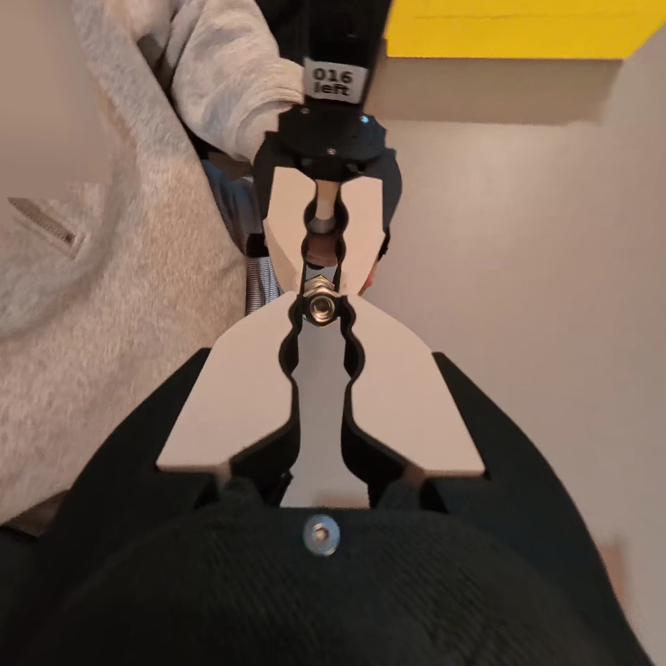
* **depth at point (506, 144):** 35 cm
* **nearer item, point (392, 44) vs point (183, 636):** point (183, 636)
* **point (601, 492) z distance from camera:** 32 cm
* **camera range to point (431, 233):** 35 cm
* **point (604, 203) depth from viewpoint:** 34 cm
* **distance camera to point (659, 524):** 31 cm
